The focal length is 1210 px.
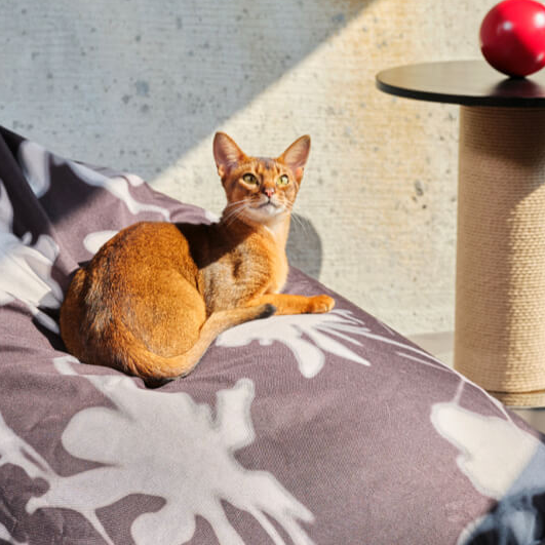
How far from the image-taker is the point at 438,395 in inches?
84.5

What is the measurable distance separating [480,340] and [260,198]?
930 mm

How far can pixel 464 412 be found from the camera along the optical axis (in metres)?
2.13

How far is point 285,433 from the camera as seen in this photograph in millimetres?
1964

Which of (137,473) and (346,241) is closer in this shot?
(137,473)

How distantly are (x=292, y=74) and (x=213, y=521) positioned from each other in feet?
6.34

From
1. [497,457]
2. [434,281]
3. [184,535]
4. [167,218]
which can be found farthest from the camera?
[434,281]

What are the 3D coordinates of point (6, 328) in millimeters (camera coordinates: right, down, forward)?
(-472, 100, 2123)

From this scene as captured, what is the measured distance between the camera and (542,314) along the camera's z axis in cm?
307

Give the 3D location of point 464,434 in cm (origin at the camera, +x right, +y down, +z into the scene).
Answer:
(33, 28, 208)

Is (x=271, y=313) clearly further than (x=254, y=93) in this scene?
No

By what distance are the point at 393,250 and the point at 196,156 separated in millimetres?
669

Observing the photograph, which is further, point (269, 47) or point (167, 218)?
point (269, 47)

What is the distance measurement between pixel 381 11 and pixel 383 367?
64.0 inches

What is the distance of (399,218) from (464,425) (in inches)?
62.9

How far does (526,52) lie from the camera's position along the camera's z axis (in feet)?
9.70

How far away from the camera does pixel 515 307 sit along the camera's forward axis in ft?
10.00

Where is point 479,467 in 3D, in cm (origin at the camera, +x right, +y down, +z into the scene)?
(35, 33, 204)

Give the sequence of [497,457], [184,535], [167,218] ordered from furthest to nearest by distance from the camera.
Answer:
[167,218], [497,457], [184,535]

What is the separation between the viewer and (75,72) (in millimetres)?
3302

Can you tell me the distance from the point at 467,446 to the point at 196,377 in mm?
481

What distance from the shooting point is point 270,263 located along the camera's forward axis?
96.3 inches

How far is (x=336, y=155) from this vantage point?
3552 mm
